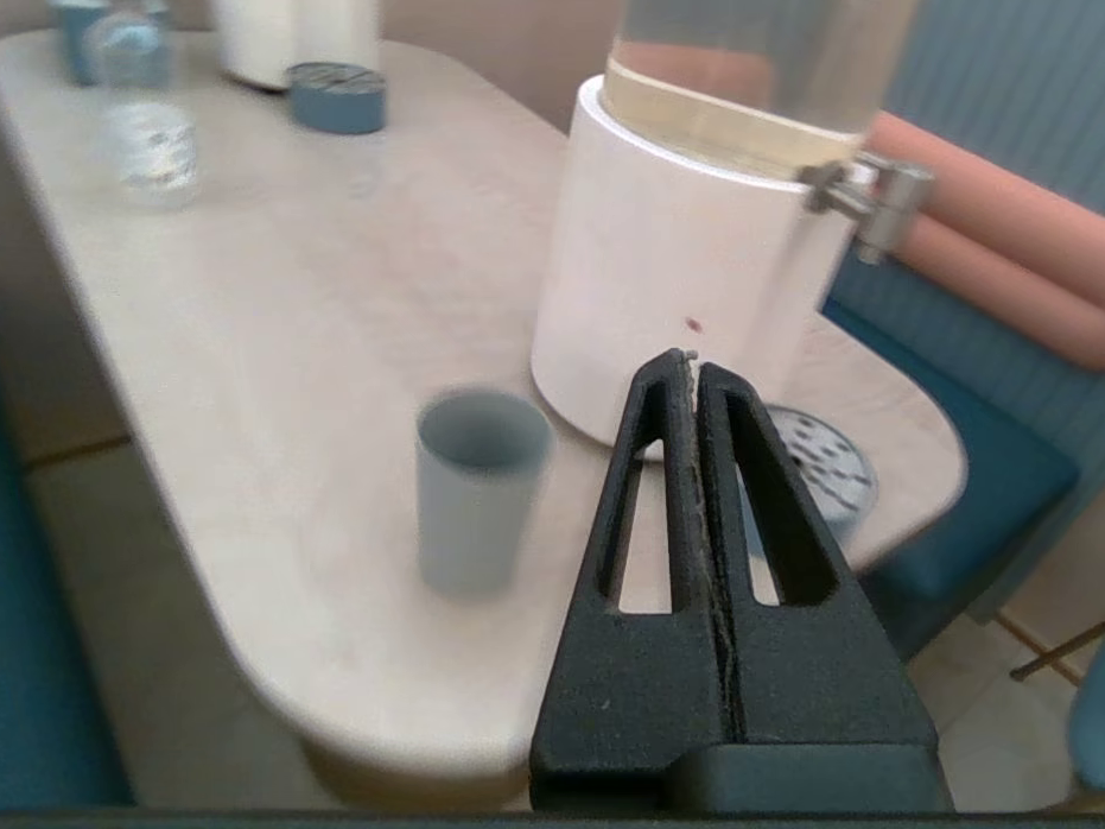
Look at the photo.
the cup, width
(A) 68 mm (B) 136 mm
A
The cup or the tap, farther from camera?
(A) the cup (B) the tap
B
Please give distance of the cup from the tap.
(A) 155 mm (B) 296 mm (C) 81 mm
B
